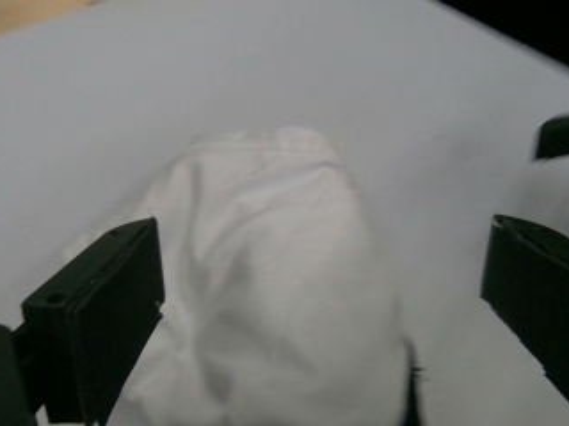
From where the picture was taken, the white cloth at pixel 280,293 is about 122 millimeters away.
Measured from the camera, the closer of the spot at 372,350 and the spot at 505,187 is the spot at 372,350.
For the spot at 141,63 versus the spot at 210,407, closer to the camera is the spot at 210,407.
